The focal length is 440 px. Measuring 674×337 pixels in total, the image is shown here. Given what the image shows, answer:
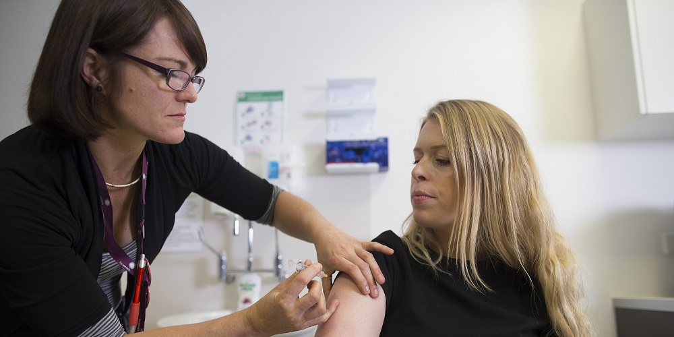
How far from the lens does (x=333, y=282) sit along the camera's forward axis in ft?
3.61

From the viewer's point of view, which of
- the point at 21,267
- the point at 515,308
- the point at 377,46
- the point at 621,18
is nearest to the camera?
the point at 21,267

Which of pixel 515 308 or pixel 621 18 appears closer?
pixel 515 308

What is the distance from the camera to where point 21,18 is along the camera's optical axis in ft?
8.18

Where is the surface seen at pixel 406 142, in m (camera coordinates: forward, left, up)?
(2.13, -0.34, 0.12)

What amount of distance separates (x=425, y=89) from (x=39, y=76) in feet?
5.45

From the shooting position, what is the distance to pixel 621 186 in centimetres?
200

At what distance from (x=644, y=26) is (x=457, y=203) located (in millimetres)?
1360

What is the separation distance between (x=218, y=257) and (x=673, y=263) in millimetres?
2044

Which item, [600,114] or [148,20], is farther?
[600,114]

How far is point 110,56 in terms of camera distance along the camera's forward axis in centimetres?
91

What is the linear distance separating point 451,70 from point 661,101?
2.83 feet

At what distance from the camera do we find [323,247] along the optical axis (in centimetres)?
111

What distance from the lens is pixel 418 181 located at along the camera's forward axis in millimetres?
1132

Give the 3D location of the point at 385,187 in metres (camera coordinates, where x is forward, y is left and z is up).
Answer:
(2.11, -0.23, -0.09)

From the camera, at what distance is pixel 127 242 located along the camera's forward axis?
1.09m

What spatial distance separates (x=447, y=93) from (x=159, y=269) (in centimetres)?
164

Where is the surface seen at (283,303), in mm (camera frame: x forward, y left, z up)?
(797, 96, -243)

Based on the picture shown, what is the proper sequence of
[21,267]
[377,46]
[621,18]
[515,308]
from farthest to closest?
[377,46] → [621,18] → [515,308] → [21,267]

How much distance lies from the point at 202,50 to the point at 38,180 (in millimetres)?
433

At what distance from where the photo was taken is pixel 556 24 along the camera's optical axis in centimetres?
216

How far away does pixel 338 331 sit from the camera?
2.93 feet
